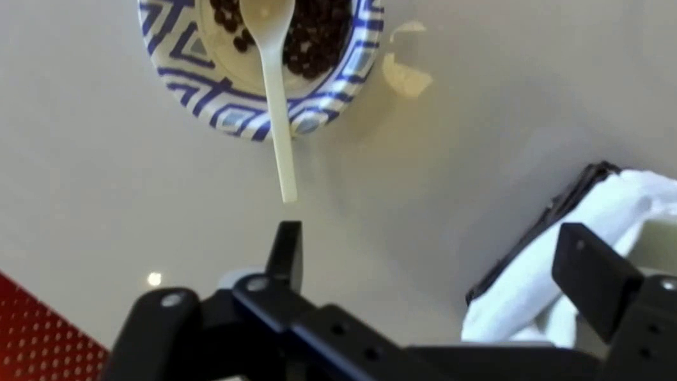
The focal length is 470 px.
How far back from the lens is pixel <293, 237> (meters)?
0.142
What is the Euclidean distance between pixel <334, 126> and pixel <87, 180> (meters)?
0.207
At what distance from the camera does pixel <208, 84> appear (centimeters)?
30.2
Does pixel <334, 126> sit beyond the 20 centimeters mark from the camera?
yep
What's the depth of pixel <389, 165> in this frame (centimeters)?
32.5
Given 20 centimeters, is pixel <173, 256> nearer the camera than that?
nope
